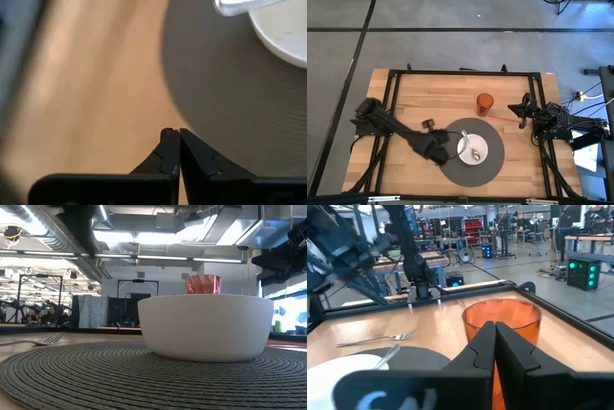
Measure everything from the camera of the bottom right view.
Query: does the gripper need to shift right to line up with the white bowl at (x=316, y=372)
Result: No.
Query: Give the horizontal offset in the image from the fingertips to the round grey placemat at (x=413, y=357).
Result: Left: 16.1 centimeters.
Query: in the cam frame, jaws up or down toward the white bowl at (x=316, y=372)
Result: Down.
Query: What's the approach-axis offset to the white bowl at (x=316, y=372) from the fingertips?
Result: 17.6 centimeters.
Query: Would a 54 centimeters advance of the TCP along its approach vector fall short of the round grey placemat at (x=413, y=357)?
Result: No.
